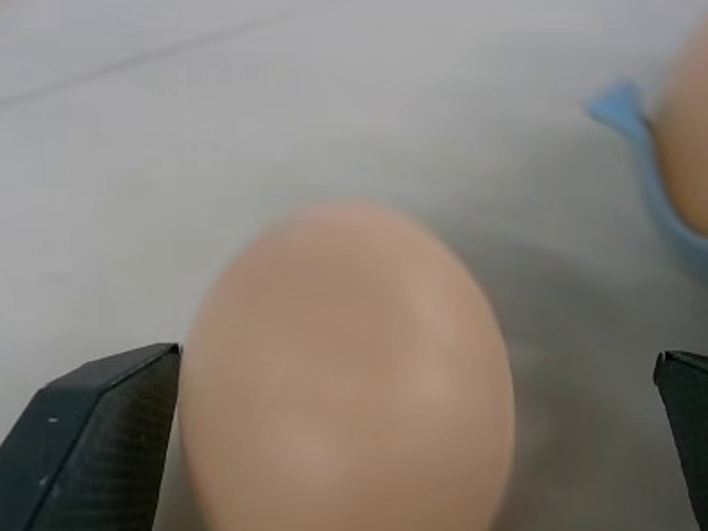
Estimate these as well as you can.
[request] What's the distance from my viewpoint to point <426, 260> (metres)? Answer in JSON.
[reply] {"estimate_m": 0.091}
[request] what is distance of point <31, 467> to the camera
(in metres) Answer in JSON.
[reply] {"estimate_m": 0.064}
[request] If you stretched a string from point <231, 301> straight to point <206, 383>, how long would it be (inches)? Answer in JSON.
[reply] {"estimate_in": 0.4}
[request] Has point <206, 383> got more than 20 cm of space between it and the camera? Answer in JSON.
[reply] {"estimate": false}
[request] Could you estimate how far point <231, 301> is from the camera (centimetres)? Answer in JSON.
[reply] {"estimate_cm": 8.8}
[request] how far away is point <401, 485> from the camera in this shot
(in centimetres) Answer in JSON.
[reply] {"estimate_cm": 7.5}
